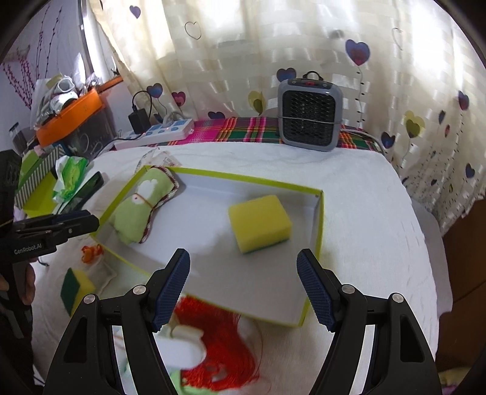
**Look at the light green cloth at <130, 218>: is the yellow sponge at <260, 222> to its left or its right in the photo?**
Right

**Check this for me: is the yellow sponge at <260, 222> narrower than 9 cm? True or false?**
True

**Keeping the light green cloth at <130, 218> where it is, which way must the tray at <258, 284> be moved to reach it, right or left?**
Left

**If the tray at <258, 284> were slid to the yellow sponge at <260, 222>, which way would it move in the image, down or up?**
Up

